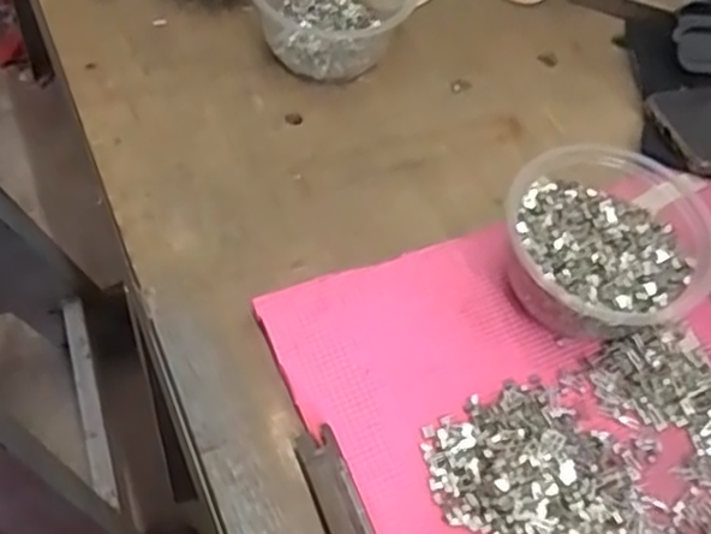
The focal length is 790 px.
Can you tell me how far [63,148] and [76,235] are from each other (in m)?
0.19

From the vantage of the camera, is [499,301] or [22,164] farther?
[22,164]

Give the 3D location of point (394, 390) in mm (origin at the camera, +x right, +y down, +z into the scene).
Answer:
(21, 68, 439)

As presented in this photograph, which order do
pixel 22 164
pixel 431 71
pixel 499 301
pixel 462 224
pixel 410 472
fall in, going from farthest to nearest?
pixel 22 164 → pixel 431 71 → pixel 462 224 → pixel 499 301 → pixel 410 472

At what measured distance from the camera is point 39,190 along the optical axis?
141.7 cm

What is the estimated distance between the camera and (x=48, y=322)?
1078 mm

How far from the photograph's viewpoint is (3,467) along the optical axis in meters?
0.66

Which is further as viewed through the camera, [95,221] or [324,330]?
[95,221]

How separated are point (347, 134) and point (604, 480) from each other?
275 millimetres

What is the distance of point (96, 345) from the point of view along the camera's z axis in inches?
44.92

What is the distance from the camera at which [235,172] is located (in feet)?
1.70

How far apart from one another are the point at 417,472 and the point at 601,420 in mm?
111

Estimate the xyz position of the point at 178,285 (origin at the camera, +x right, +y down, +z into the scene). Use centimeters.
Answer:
(-10.7, 1.1, 47.1)

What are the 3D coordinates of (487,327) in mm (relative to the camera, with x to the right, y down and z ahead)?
(76, 36, 471)

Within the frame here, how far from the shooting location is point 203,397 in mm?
434

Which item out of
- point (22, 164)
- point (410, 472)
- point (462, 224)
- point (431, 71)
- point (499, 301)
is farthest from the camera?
point (22, 164)

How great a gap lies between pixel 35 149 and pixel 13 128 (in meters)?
0.09

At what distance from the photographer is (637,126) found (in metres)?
0.59

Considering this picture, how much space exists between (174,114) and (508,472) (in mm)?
320

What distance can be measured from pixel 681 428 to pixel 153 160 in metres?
0.36

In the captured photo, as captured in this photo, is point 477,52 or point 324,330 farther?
point 477,52

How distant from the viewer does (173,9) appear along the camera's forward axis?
591 millimetres

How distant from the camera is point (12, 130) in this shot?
1.41m
